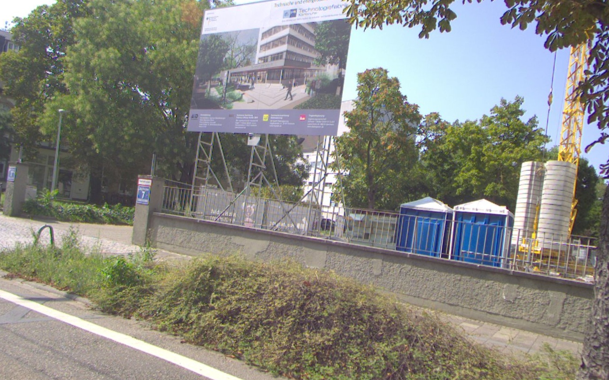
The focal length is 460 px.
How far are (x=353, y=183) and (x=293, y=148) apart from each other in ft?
23.9

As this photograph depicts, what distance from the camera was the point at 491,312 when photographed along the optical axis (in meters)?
8.26

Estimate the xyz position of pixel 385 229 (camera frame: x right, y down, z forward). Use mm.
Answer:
(1927, 911, 10853)

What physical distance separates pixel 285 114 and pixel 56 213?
36.4 ft

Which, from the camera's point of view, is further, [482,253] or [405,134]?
[405,134]

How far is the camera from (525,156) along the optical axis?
104 feet

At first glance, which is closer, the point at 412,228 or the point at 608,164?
the point at 608,164

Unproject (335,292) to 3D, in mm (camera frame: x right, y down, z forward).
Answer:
(370, 1160, 5353)

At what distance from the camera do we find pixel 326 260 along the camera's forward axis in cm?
1016

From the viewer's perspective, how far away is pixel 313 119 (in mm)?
11485

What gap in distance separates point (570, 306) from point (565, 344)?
71 centimetres

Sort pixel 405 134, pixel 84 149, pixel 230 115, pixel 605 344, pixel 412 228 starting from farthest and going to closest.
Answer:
pixel 405 134 > pixel 84 149 > pixel 230 115 > pixel 412 228 > pixel 605 344

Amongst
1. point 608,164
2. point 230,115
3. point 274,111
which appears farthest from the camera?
point 230,115

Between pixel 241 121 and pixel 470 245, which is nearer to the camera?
pixel 470 245

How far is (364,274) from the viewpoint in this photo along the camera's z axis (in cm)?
964

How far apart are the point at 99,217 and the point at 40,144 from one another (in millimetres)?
18163

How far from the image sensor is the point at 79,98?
23764mm

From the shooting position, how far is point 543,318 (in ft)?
25.6

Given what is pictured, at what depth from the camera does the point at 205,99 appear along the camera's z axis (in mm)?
13520

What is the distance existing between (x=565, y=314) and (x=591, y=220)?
213 feet

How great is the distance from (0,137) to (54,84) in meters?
5.48

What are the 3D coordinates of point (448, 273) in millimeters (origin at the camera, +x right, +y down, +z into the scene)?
(2768, 1552, 8738)

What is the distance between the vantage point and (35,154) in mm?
33339
